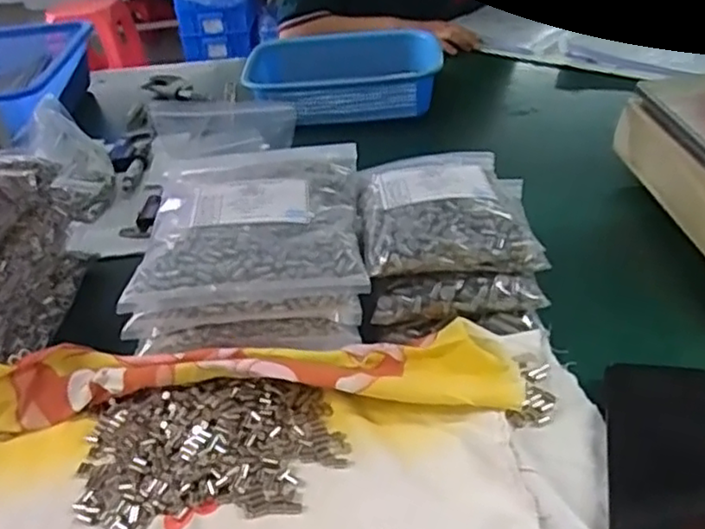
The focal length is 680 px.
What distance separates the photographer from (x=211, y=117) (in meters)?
0.999

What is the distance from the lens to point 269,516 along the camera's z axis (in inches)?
17.80

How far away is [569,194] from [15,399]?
62.4 cm

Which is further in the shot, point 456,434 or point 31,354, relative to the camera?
point 31,354

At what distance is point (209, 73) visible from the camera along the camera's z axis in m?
1.227

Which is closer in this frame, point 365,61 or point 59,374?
point 59,374

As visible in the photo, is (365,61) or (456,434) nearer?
(456,434)

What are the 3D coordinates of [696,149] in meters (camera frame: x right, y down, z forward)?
(0.313, -0.104, 0.614)

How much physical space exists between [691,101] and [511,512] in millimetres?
466

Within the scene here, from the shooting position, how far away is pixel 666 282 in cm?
67.9

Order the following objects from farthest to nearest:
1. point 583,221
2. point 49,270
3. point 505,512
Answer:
point 583,221 > point 49,270 > point 505,512

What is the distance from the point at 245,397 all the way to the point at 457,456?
17.2cm

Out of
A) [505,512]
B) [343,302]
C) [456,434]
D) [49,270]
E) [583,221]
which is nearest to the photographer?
[505,512]

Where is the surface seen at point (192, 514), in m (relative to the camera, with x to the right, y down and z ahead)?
(-0.108, 0.169, 0.457)

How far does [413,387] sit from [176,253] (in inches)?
8.37

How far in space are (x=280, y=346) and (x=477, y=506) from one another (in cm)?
20.4

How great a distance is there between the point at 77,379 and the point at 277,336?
6.43 inches

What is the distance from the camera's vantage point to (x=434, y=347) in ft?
1.750

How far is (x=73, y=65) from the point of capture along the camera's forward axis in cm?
105.1

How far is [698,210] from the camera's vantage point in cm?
61.3

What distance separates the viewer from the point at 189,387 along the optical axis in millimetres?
536

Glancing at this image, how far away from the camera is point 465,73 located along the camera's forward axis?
1.146 meters

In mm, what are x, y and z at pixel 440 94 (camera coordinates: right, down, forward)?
(149, -288, 1145)
